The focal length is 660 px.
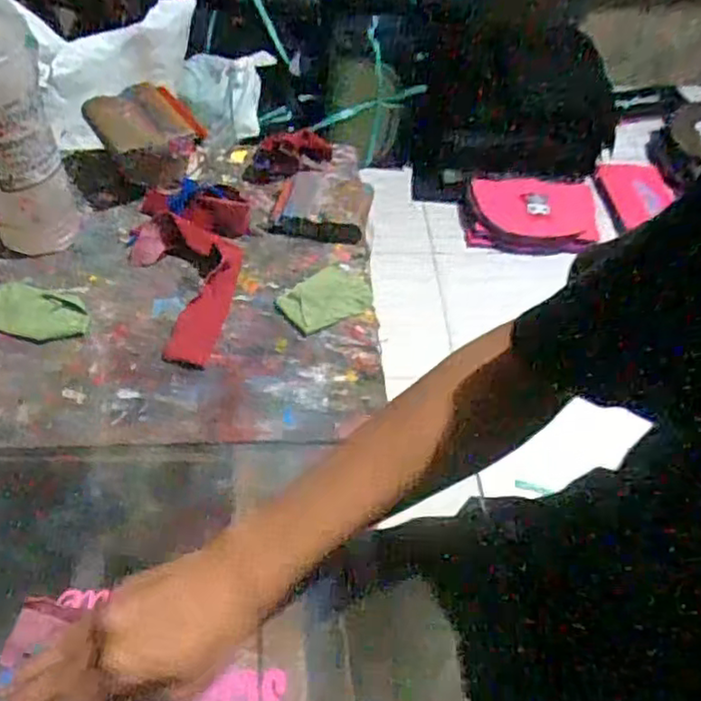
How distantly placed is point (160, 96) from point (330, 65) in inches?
49.24

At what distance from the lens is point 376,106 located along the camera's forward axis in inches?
70.18

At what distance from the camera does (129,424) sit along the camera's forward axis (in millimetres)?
529

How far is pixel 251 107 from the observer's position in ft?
5.62

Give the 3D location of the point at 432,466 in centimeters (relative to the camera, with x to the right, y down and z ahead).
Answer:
(5.0, 7.3, 41.9)

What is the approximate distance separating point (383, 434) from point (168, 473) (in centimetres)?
18.5

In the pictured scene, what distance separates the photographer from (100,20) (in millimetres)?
1853

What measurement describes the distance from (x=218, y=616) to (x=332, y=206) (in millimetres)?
452

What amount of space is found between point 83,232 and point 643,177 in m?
1.66

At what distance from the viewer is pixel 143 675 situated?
1.153 feet

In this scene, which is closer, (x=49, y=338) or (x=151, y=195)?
(x=49, y=338)

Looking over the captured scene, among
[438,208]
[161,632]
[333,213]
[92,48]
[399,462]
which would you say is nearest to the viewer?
[161,632]

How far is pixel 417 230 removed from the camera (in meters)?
1.74

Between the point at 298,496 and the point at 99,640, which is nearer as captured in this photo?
the point at 99,640

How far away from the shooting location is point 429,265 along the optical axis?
1.70 meters

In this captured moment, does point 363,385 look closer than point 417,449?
No

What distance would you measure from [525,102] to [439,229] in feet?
2.17

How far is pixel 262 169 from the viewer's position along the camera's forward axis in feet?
2.46

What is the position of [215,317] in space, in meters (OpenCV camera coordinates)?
(-0.128, -0.030, 0.612)

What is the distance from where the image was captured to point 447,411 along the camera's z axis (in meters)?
0.43

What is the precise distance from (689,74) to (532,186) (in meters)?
0.91

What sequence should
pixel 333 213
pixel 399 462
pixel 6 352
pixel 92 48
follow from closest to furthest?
pixel 399 462 → pixel 6 352 → pixel 333 213 → pixel 92 48

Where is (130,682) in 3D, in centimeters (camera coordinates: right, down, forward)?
(-12.5, 18.9, 35.1)
